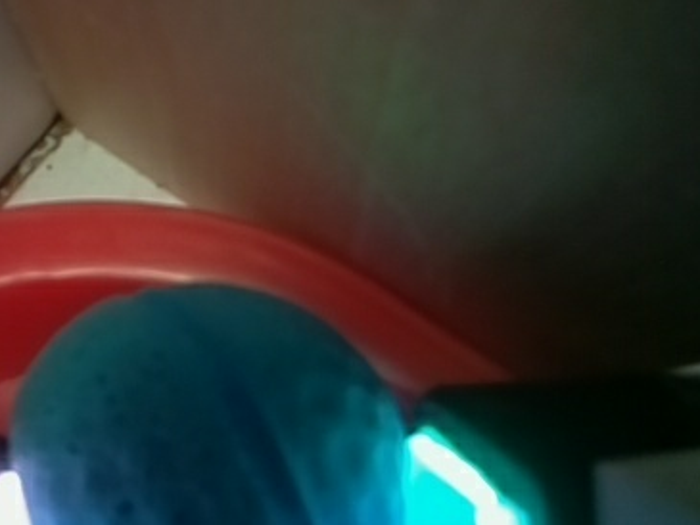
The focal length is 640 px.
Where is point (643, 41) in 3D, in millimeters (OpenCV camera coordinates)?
(13, -10, 29)

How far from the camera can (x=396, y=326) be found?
0.219 feet

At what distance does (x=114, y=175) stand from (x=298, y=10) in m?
0.057

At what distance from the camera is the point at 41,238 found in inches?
2.52

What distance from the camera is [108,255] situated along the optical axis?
0.212 feet

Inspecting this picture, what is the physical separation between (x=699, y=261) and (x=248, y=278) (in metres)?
0.040

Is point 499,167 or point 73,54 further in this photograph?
point 73,54

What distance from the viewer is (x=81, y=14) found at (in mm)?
57

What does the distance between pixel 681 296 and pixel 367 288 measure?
0.102 ft

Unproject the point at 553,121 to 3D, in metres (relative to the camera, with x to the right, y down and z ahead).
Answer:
(0.011, -0.008, 0.036)

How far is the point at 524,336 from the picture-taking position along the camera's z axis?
0.194 feet

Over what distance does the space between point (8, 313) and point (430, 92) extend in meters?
0.052

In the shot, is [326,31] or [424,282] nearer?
[326,31]

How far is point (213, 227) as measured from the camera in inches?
2.65

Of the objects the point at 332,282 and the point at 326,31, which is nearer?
the point at 326,31

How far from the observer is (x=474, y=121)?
39mm

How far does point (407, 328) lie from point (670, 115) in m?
0.038

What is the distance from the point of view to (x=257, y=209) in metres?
0.071

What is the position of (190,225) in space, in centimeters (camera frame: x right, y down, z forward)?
(-1.7, -0.4, 6.7)

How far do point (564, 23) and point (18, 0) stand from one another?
0.060 m

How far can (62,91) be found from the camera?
0.259ft
